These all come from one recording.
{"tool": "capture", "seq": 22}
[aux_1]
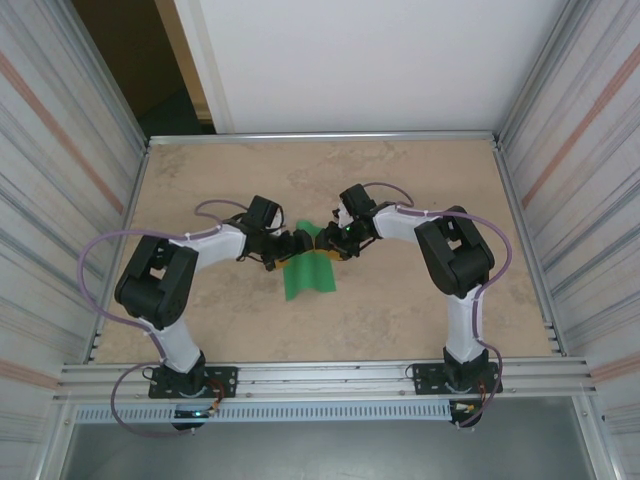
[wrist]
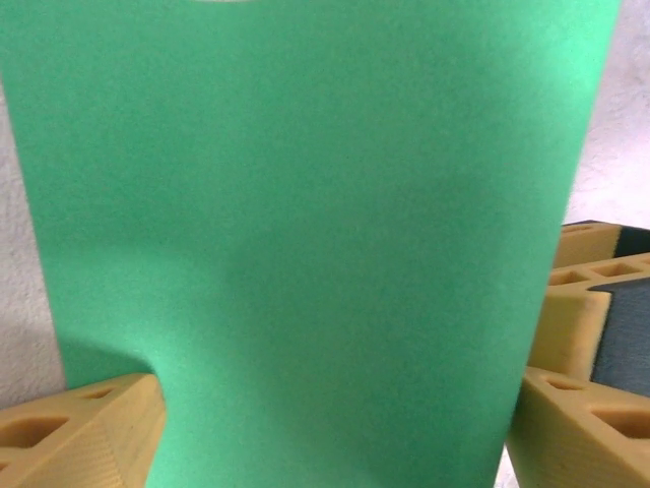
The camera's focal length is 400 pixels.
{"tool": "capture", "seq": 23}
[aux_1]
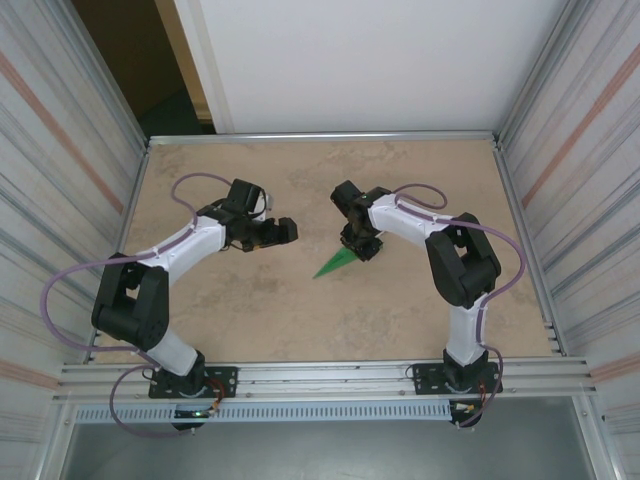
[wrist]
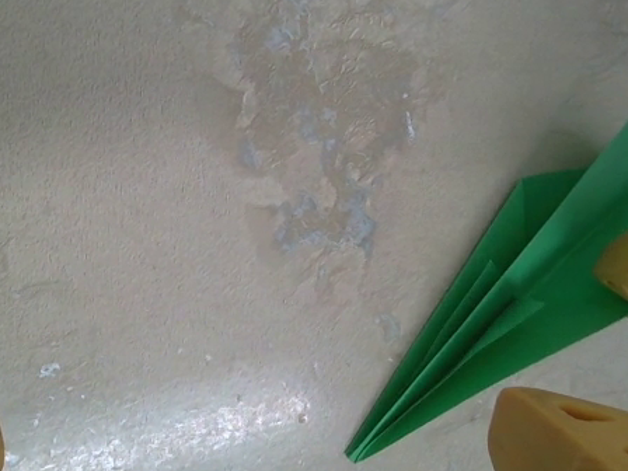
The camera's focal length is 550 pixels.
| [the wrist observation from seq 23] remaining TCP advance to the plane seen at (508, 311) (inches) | 4.8 |
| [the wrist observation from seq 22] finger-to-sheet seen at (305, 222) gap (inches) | 1.6 |
